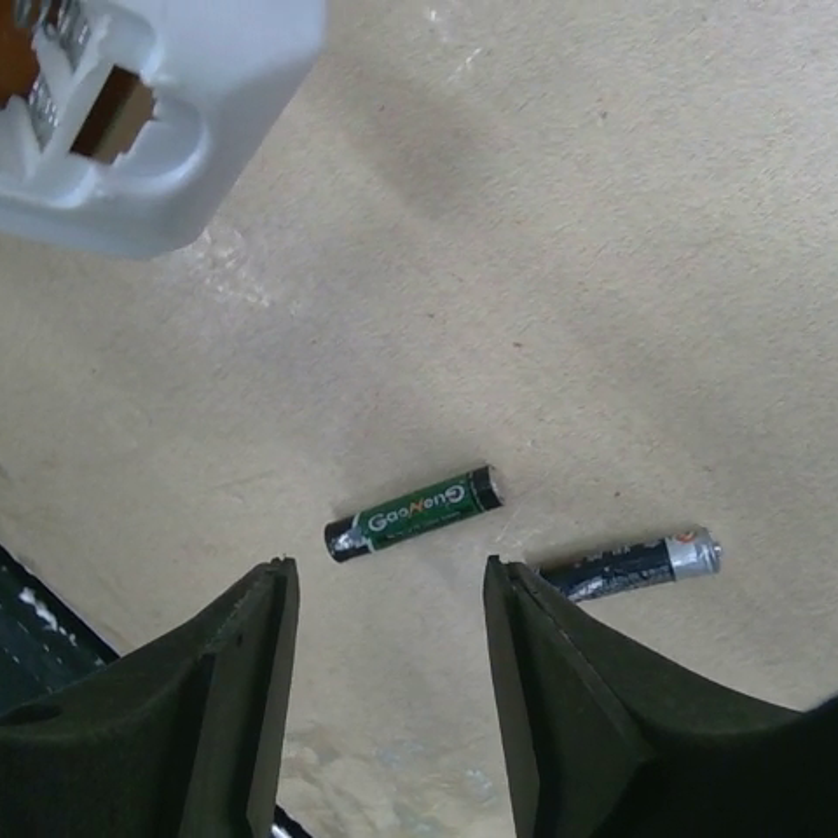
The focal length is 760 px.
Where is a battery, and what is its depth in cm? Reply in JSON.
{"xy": [461, 496], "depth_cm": 16.8}
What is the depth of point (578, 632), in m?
0.10
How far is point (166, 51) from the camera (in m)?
0.08
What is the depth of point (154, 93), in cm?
8.2
